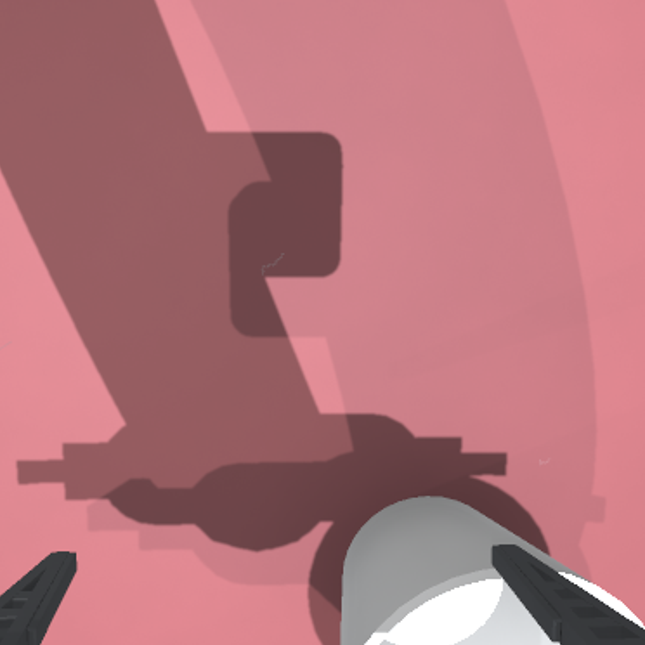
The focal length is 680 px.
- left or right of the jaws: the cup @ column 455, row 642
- right
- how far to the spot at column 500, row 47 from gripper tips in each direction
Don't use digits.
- right: seven centimetres, then up: fourteen centimetres, then forward: seven centimetres
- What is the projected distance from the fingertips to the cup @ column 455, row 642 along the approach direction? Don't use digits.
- eight centimetres
